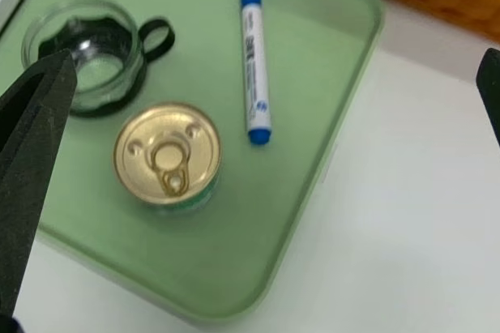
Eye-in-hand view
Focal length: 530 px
the gold-lidded tin can physical width: 0.065 m
the gold-lidded tin can z-depth: 0.322 m
